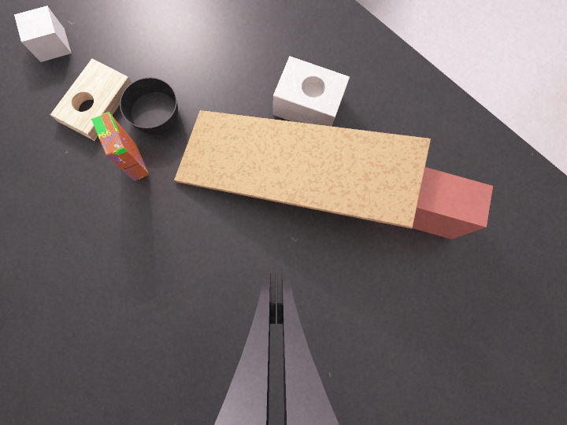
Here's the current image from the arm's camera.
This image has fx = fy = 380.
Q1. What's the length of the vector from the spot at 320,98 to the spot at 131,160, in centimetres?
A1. ~20.0 centimetres.

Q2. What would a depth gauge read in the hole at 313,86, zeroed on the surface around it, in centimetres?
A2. ~1.3 centimetres.

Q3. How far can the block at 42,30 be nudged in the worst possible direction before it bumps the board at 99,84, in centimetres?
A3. ~3.7 centimetres.

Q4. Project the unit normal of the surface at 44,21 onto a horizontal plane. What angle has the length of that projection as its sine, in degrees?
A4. ~0°.

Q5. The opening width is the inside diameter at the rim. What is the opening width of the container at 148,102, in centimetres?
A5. ~5.8 centimetres.

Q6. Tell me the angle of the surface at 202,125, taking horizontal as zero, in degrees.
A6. ~18°.

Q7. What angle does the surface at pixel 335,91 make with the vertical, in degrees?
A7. ~90°.

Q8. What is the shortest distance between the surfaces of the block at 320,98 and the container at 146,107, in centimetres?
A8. ~10.4 centimetres.

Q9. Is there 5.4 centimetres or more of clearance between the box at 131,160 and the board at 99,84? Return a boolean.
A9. False

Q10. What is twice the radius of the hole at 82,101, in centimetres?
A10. ~2.4 centimetres.

